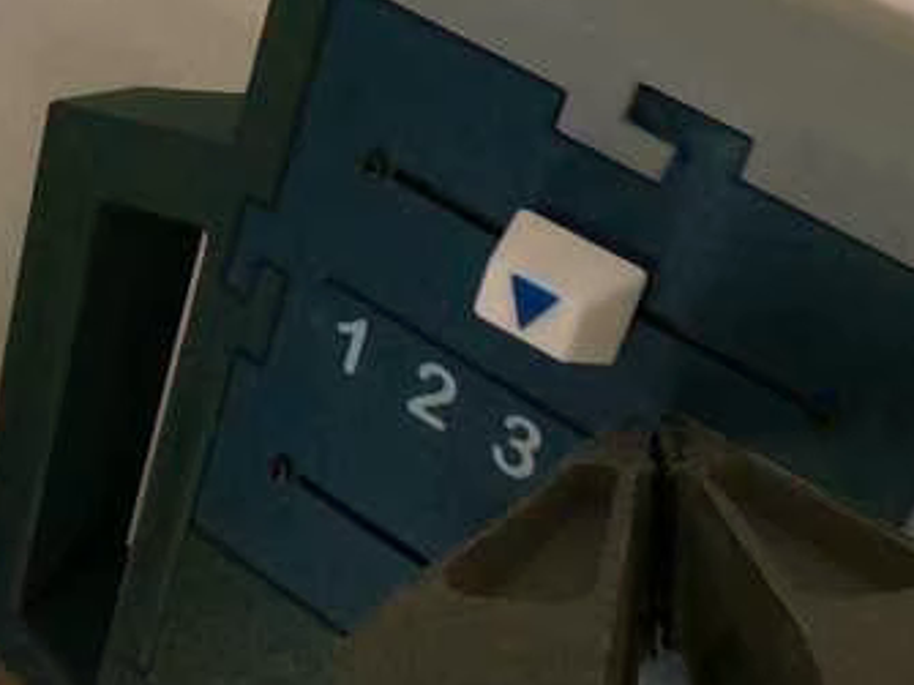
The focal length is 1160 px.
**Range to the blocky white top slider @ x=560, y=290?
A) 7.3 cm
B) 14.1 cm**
B)

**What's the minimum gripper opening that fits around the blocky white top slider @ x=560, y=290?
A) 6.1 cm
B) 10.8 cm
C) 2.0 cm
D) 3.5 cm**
C)

